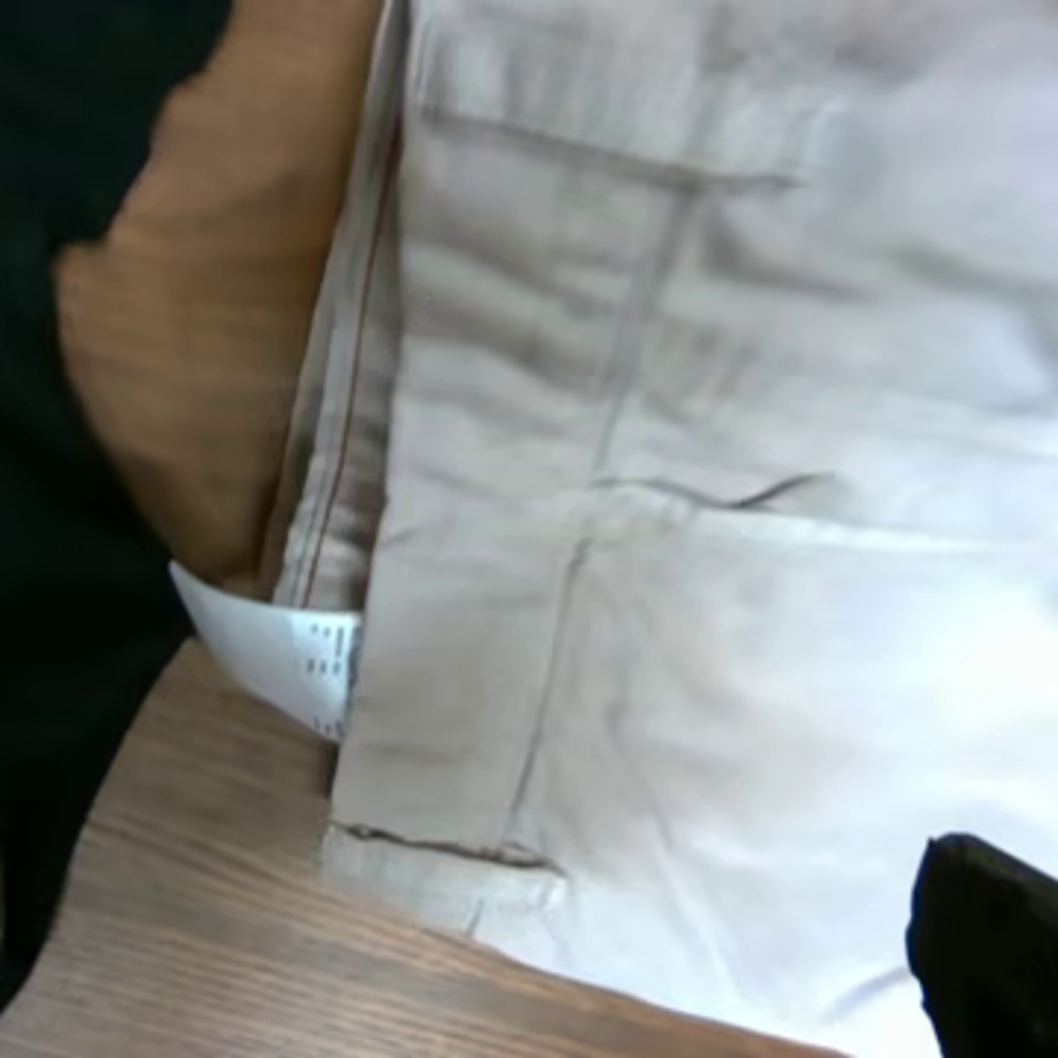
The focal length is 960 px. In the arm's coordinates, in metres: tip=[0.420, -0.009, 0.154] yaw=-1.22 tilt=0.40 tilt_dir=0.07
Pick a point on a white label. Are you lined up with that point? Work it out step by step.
White label: at (289, 653)
Spot straight below the gripper: (389, 615)
Error right in the picture ≈ -0.026 m
Error up in the picture ≈ -0.007 m
Picture right, in the arm's axes = (cos(yaw), sin(yaw)) = (cos(-1.22), sin(-1.22)) = (0.344, -0.939)
Picture up, in the arm's axes = (-sin(yaw), cos(yaw)) = (0.939, 0.344)
Move = error right · picture right + error up · picture up = -0.026 · (0.344, -0.939) + (-0.007) · (0.939, 0.344) = (-0.016, 0.022) m
New position = tip + move = (0.420, -0.009) + (-0.016, 0.022) = (0.404, 0.013) m
Length of the move = √((-0.016)² + 0.022²) = 0.027 m
Lined up (within 0.02 m)? 0.027 ≥ 0.02, so no
